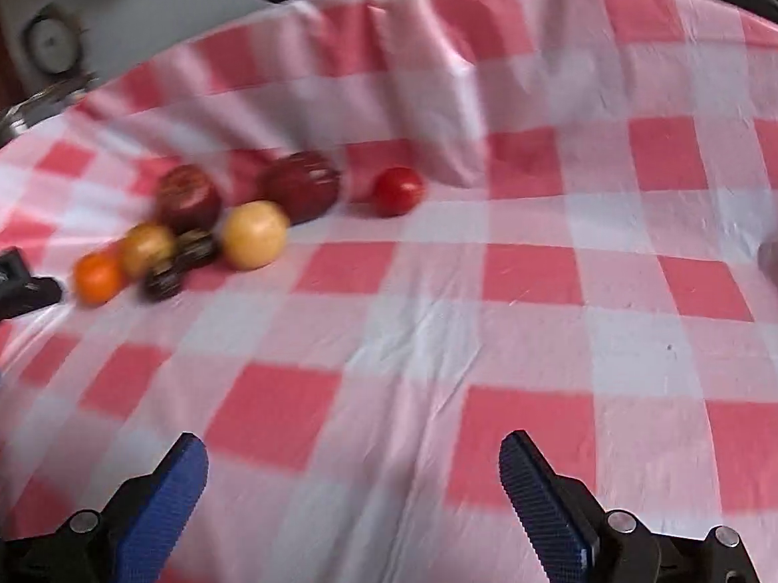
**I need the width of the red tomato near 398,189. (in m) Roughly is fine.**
0.04 m

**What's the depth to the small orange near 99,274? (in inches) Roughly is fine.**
11 in

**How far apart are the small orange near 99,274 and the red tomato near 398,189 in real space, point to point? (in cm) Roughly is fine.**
24 cm

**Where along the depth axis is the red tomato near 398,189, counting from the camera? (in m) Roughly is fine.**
0.27 m

